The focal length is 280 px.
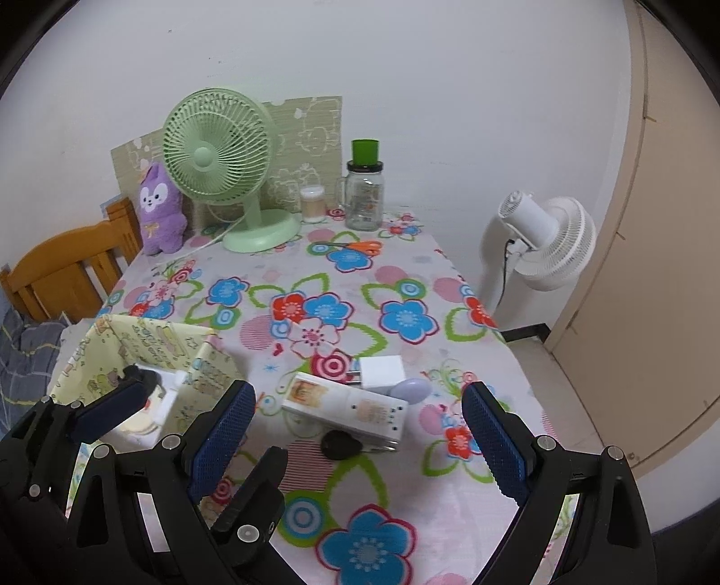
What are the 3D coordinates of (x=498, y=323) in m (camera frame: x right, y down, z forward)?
(0.634, 0.067, 1.136)

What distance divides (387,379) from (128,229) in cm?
71.9

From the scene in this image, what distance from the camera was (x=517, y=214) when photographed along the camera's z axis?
563 millimetres

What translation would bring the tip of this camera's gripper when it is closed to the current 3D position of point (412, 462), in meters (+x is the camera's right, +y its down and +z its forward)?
(0.051, 0.109, 0.100)

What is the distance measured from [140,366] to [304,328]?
24.1 centimetres

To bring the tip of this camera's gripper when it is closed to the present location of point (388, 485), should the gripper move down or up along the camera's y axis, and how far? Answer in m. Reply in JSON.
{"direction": "down", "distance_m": 0.124}

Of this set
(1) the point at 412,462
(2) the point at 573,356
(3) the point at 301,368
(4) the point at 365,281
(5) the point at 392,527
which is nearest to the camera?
(5) the point at 392,527

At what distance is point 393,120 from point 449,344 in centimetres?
51.6

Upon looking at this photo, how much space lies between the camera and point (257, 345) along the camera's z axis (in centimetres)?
33.5

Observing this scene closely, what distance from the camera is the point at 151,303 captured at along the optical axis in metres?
0.40

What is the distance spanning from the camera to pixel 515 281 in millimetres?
964

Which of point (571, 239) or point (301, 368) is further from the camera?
point (571, 239)

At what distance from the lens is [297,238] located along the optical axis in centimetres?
53.8

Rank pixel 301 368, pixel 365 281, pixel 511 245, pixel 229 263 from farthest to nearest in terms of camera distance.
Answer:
pixel 511 245 → pixel 229 263 → pixel 365 281 → pixel 301 368

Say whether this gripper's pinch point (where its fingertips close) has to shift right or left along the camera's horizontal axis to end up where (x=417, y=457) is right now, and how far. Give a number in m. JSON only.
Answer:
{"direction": "right", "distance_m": 0.056}

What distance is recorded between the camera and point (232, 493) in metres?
0.20

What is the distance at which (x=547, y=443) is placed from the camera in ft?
0.21

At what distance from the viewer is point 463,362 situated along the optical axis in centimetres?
31.6

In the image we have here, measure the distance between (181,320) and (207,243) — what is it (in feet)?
0.78

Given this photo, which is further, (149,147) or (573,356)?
(573,356)

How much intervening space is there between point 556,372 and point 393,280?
1.21 meters

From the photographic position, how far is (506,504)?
0.607 ft

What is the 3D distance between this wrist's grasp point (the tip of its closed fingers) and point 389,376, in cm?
15.3

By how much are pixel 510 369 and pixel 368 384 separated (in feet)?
0.61

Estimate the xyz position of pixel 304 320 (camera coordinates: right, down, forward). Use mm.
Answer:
(-72, 16, 369)

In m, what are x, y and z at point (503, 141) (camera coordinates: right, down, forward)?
(0.394, -0.452, 0.574)

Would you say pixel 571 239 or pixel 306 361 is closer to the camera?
pixel 306 361
